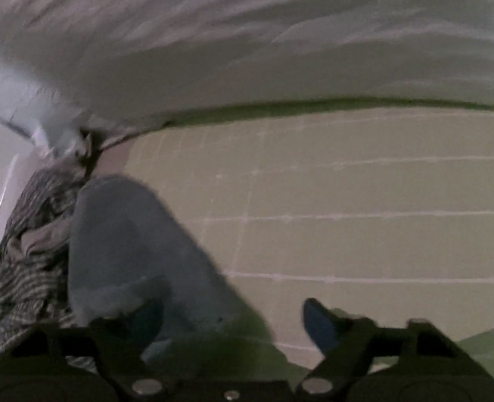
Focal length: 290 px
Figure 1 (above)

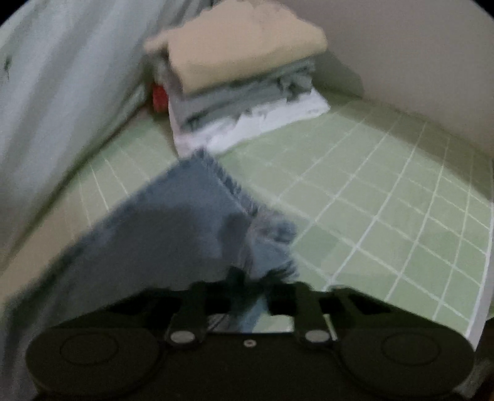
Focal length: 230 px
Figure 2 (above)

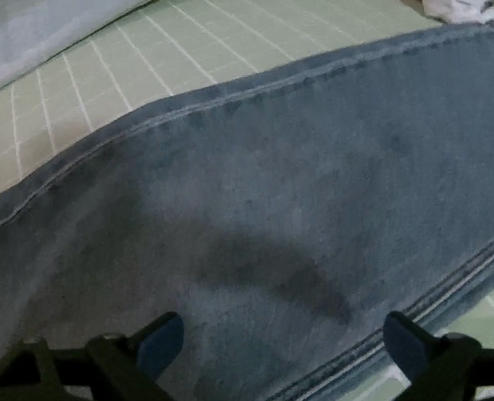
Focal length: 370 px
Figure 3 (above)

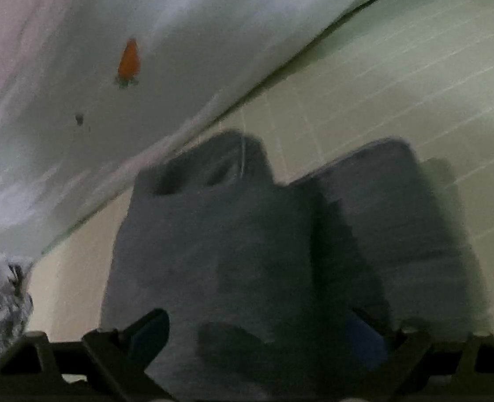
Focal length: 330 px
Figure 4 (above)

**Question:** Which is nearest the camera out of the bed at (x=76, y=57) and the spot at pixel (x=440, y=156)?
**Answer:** spot at pixel (x=440, y=156)

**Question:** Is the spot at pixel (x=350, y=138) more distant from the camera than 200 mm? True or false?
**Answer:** True

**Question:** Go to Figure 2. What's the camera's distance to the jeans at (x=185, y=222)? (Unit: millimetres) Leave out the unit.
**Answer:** 215

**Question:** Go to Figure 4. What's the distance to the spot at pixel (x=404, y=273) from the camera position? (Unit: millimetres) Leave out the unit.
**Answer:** 169

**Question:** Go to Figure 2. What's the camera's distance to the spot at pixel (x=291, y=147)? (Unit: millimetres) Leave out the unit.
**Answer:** 274

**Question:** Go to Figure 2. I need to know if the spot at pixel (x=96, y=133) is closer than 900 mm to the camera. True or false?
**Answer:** True

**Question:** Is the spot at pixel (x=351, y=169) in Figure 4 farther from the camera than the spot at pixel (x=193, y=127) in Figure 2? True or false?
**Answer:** False

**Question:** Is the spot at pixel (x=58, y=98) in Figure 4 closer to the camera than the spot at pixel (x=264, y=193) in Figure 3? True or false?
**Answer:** False

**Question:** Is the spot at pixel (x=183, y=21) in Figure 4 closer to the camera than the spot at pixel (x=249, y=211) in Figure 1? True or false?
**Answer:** False

